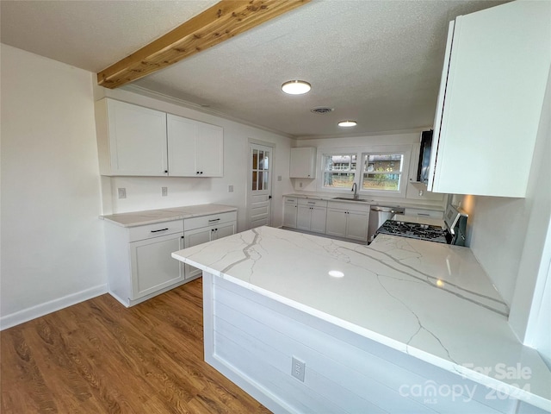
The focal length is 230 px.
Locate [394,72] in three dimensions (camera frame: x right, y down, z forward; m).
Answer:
(1.05, -1.18, 2.04)

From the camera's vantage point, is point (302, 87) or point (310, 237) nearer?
point (310, 237)

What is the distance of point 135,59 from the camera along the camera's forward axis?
1881mm

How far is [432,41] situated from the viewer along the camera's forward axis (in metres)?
1.57

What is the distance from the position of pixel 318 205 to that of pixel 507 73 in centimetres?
417

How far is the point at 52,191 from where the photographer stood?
218cm

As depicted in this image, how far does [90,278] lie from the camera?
254 cm

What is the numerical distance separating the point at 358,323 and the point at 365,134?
4697 millimetres

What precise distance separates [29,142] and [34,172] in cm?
26

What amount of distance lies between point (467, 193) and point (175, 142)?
2.81 m

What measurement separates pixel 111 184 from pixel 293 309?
7.99 feet

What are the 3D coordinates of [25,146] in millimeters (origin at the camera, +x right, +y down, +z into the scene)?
(-2153, -523, 1998)

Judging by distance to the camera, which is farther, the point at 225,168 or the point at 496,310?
the point at 225,168

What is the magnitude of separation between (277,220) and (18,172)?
4.13m

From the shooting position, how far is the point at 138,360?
1.73m

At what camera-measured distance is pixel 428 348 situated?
728mm

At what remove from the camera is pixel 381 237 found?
78.2 inches

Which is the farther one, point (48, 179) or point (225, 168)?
point (225, 168)

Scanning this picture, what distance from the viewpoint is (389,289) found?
1076 millimetres

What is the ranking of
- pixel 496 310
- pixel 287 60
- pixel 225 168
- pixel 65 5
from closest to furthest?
pixel 496 310
pixel 65 5
pixel 287 60
pixel 225 168

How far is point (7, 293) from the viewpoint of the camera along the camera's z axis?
6.61ft

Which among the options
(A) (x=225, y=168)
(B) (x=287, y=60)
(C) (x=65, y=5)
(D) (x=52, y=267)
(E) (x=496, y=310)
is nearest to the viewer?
(E) (x=496, y=310)

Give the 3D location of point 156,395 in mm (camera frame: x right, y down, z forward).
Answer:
(-761, 1200, 1480)
